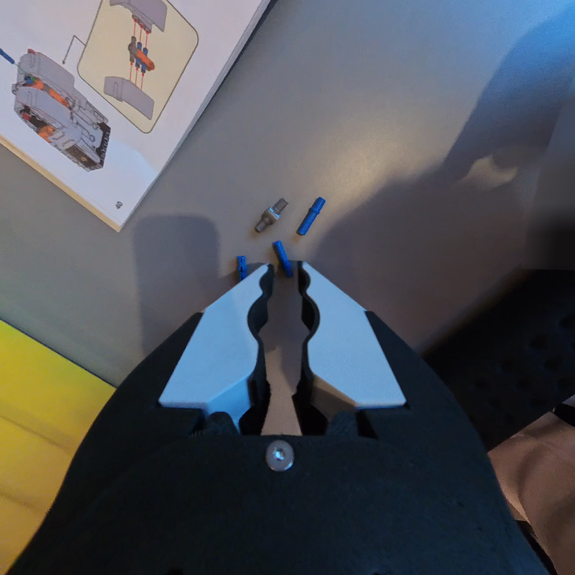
> Roughly how far is the surface at (x=52, y=292) from the surface at (x=359, y=385) in the actual scene (metres)?
About 0.191m.
> What's the z-distance of the surface at (x=254, y=143) from the camera (metres)?
About 0.135m.
> Would you say the surface at (x=277, y=432) sits under 0.08m away from the camera?
No.
